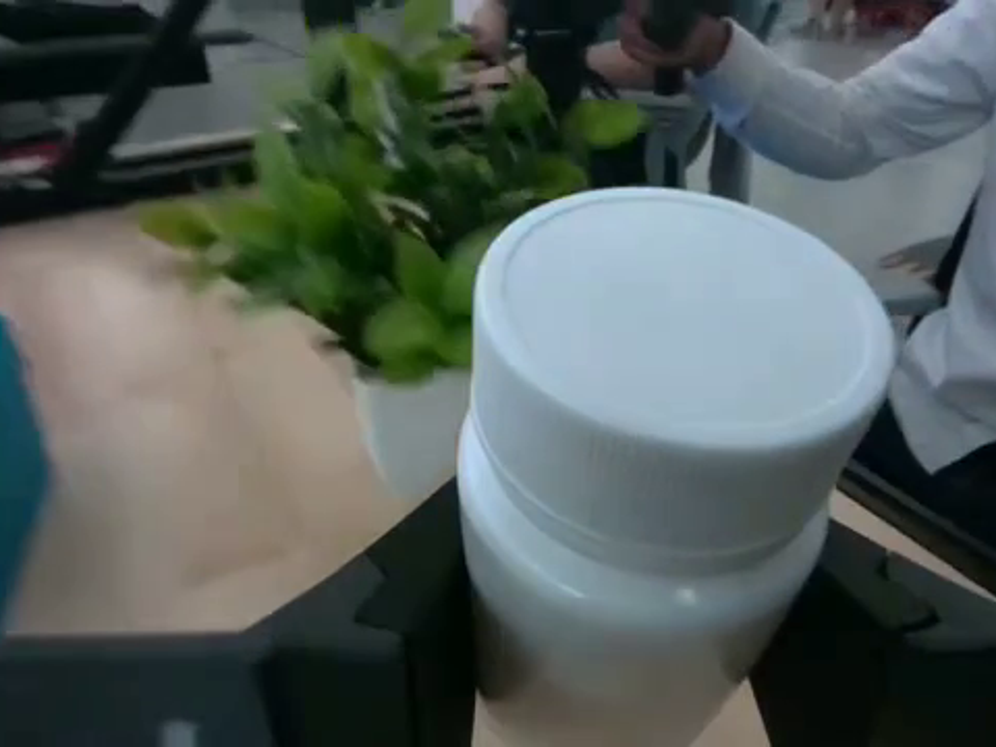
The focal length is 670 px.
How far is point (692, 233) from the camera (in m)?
0.063
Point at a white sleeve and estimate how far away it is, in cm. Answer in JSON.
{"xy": [866, 117], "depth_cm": 67.7}
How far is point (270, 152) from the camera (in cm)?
18.3
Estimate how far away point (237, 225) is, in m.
0.180
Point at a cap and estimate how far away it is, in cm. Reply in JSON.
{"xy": [687, 333], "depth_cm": 5.3}
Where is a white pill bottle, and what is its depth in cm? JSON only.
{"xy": [673, 395], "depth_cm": 4.8}
